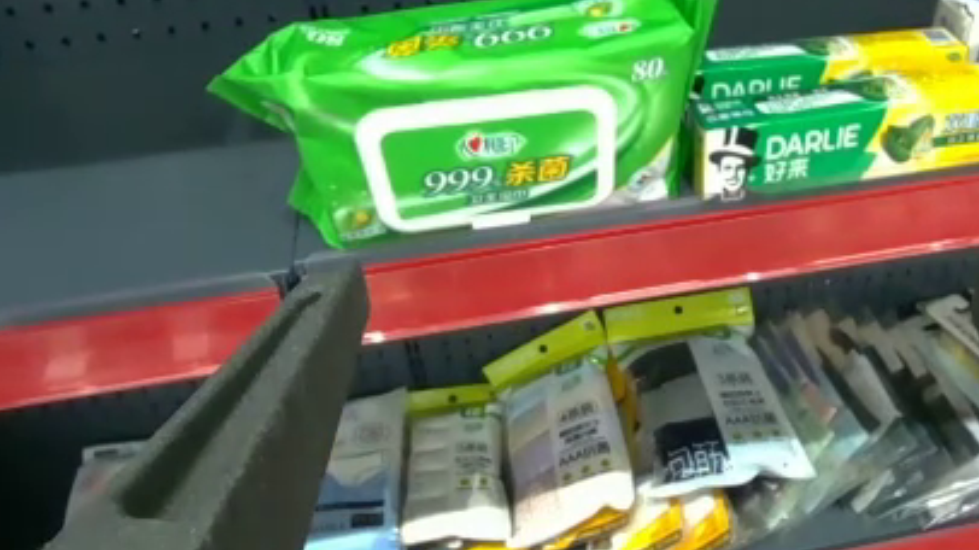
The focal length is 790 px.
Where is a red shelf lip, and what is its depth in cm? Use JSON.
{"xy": [927, 215], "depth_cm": 46.4}
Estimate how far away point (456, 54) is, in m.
0.35
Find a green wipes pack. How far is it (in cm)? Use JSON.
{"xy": [481, 112], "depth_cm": 35.3}
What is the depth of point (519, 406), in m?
0.86
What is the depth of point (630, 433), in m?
0.85
